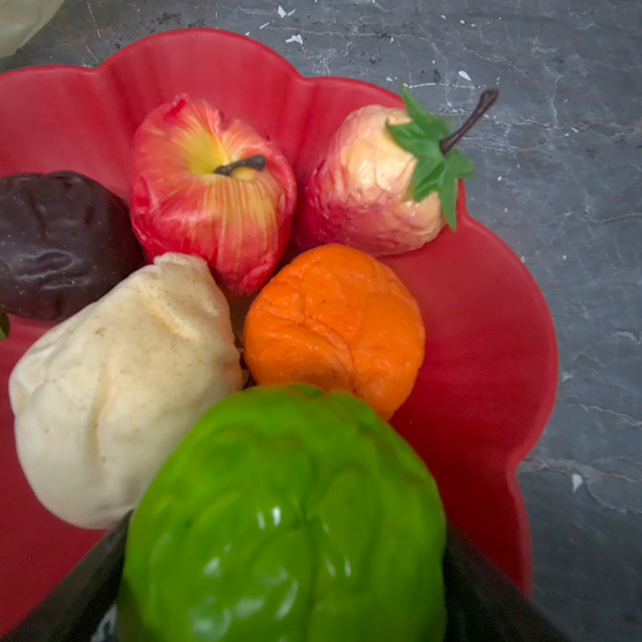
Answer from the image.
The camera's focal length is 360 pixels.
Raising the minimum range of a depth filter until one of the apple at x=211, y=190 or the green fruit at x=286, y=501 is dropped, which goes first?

The green fruit.

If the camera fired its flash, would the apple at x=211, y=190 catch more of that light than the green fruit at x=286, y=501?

No.

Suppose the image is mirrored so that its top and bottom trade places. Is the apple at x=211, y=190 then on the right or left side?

Left.

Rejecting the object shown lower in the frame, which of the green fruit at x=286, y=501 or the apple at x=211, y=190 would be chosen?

The apple.

